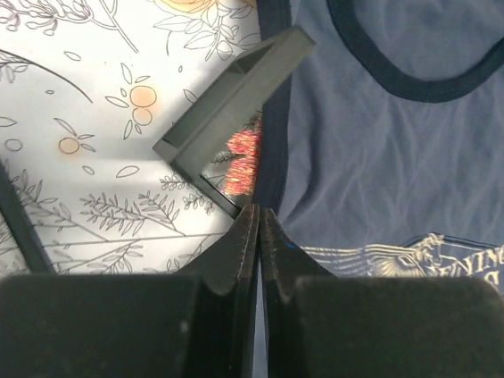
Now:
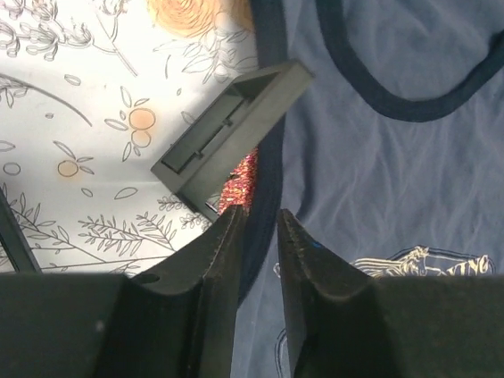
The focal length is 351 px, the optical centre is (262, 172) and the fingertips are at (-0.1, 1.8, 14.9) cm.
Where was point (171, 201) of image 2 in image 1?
[173, 181]
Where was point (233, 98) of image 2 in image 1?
[236, 75]
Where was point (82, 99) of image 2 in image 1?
[82, 76]
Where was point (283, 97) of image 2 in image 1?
[281, 65]
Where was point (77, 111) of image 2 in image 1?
[77, 87]
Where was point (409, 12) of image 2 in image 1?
out of view
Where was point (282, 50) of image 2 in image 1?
[285, 24]
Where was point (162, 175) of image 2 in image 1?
[162, 151]
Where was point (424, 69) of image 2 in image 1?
[438, 47]
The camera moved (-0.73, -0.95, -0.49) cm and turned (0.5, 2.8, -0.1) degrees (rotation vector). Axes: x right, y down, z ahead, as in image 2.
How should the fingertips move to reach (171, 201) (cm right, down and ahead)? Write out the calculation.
Match in image 1: (173, 181)
Lens distortion: small
With the camera's turn undone = (173, 181) rotated by (-0.5, -2.8, 0.1) degrees = (154, 184)
Disparity in x = 154 − 171 = -17 px
Pixels from centre = 154 − 262 = -108 px
Depth = (focal length × move right − pixels from centre × move ahead) ÷ disparity = (351 × (-0.73) − (-108) × (-0.49)) ÷ (-17) = (-256.23 − 52.92) ÷ (-17) = -309.15 ÷ (-17) = 18.2 cm
Right of the camera = (x − centre x) × depth ÷ focal length = (171 − 262) × 18.2 ÷ 351 = -4.7 cm
Down from the camera = (y − centre y) × depth ÷ focal length = (201 − 172) × 18.2 ÷ 351 = 1.5 cm
From the fingertips = (right, down, depth) − fingertips = (-4.7, 1.5, 18.2) − (-0.1, 1.8, 14.9) = (-4.6, -0.3, 3.3) cm
Between the fingers? no
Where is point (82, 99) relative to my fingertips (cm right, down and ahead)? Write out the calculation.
Match in image 1: (82, 76)
Lens distortion: small
With the camera's turn undone = (82, 76) rotated by (-0.5, -2.8, 0.1) degrees = (60, 76)
Disparity in y = 76 − 99 = -23 px
Pixels from centre = 76 − 172 = -96 px
Depth = (focal length × move down − pixels from centre × move ahead) ÷ disparity = (351 × (-0.95) − (-96) × (-0.49)) ÷ (-23) = (-333.45 − 47.04) ÷ (-23) = -380.49 ÷ (-23) = 16.5 cm
Right of the camera = (x − centre x) × depth ÷ focal length = (82 − 262) × 16.5 ÷ 351 = -8.5 cm
Down from the camera = (y − centre y) × depth ÷ focal length = (99 − 172) × 16.5 ÷ 351 = -3.4 cm
From the fingertips = (right, down, depth) − fingertips = (-8.5, -3.4, 16.5) − (-0.1, 1.8, 14.9) = (-8.4, -5.2, 1.6) cm
Between the fingers? no
